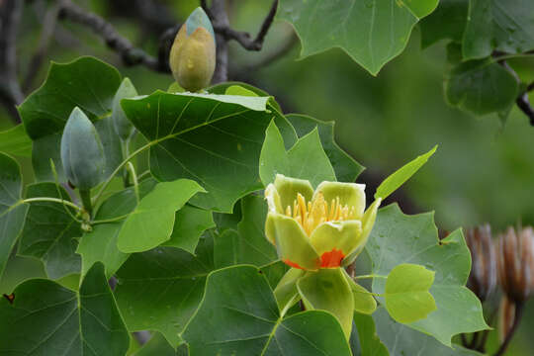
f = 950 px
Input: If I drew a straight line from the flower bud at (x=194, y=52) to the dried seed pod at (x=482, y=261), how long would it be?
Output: 27.4 cm.
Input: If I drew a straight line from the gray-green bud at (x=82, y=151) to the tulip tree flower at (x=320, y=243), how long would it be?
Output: 13.4 cm.
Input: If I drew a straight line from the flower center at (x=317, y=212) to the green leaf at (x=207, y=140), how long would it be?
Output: 7.2 cm.
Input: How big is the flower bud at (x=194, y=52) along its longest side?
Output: 4.5 cm.
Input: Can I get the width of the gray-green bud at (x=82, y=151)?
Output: 2.1 cm.
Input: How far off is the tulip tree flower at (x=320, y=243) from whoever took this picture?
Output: 43.6 cm.
